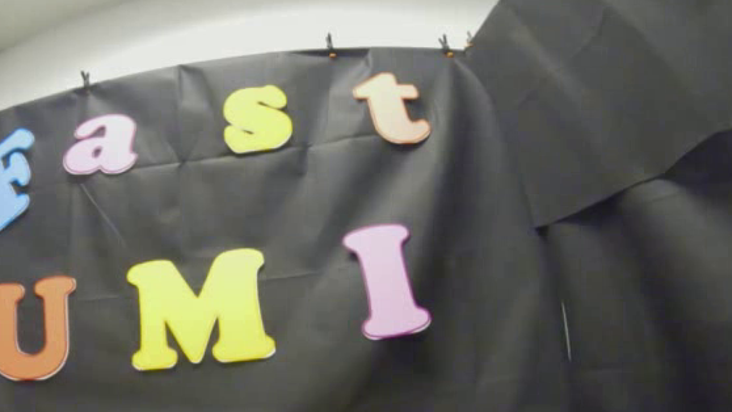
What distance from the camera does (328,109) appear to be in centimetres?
119.2

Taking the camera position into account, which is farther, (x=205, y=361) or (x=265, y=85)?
(x=265, y=85)

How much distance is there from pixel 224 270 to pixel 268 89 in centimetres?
62.7

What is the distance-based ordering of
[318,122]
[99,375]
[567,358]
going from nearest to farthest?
[99,375], [567,358], [318,122]

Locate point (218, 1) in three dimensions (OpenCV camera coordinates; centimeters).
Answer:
(-55.3, -106.3, 157.1)

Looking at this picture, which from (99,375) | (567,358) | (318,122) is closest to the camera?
(99,375)

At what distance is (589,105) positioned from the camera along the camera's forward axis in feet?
2.831

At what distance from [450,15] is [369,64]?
658 mm

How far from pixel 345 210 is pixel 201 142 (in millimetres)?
451

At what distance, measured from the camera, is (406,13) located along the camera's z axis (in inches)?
62.15

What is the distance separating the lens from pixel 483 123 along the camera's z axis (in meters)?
1.219

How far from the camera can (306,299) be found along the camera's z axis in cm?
96.0

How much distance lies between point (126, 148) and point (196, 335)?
62.9 centimetres

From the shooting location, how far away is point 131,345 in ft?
2.751

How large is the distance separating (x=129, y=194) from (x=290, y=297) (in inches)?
21.00

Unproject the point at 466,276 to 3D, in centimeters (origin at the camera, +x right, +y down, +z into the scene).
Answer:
(25.6, 18.7, 103.1)

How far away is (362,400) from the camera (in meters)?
0.867

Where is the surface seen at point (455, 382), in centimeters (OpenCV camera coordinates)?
(23.4, 45.7, 91.4)

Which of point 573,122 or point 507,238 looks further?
point 507,238

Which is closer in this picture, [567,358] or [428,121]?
[567,358]

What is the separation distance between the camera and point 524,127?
1.118 metres

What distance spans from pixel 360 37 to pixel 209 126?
664 millimetres

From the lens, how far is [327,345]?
0.911 meters
